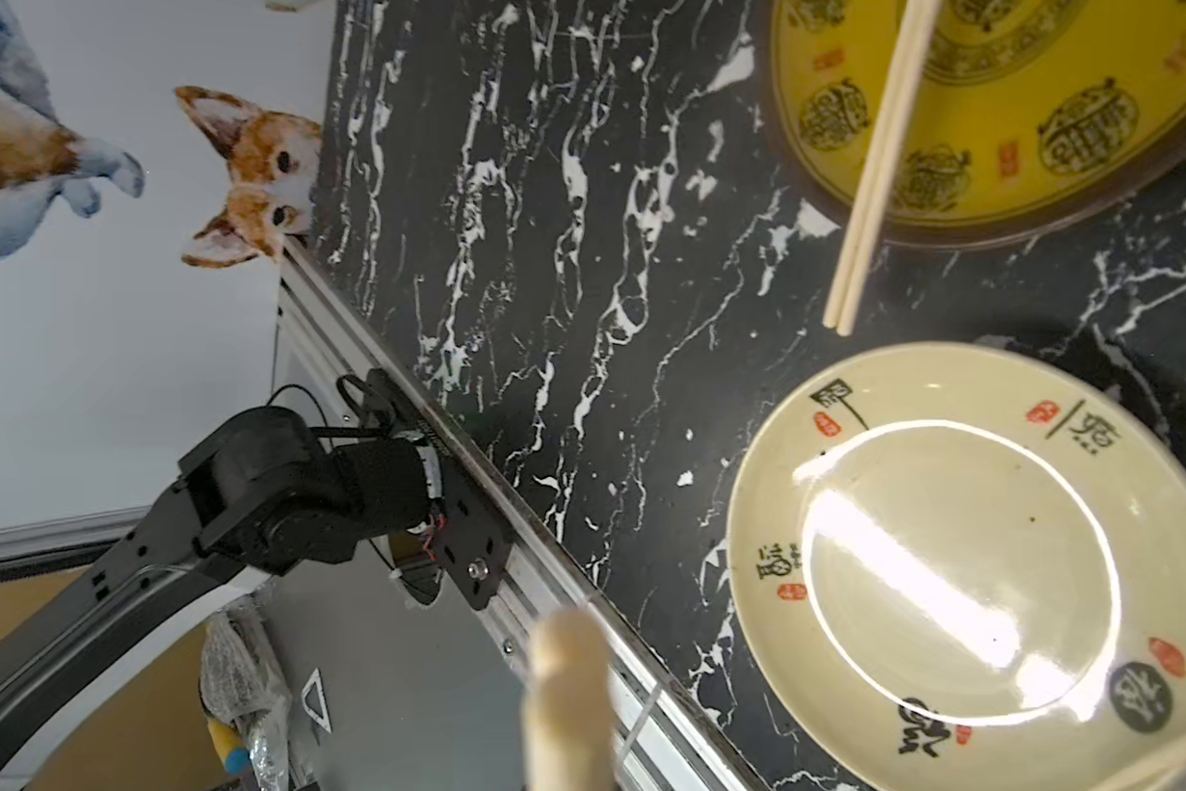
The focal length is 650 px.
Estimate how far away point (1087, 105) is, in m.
0.183
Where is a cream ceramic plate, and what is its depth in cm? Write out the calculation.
Location: (983, 571)
Edges: (850, 768), (1110, 400)
Span in the image = sqrt((1110 - 850)**2 + (768 - 400)**2) = 451 px
Real span ~ 14.8 cm
Depth = focal length * real span / span in the image = 650 * 14.8 / 451 = 21.3 cm
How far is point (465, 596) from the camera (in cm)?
45.2
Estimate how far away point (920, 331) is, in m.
0.227
